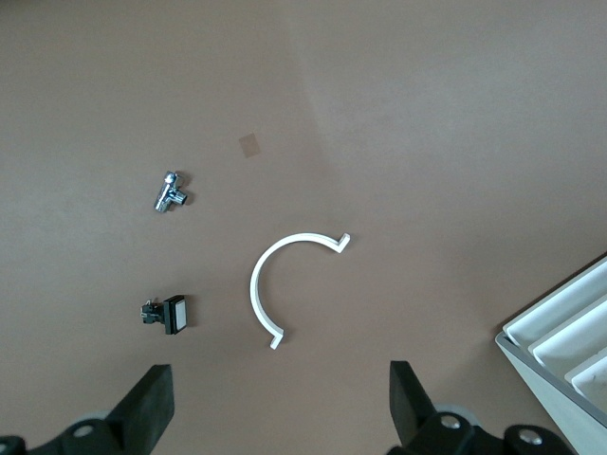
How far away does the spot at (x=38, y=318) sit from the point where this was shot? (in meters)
0.56 meters.
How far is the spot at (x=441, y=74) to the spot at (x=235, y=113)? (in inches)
12 inches.
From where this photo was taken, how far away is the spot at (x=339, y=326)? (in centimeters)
55 centimeters.
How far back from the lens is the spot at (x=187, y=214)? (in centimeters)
54 centimeters.
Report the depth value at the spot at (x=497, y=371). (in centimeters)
56 centimeters.
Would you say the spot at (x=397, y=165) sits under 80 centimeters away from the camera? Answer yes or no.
Yes.
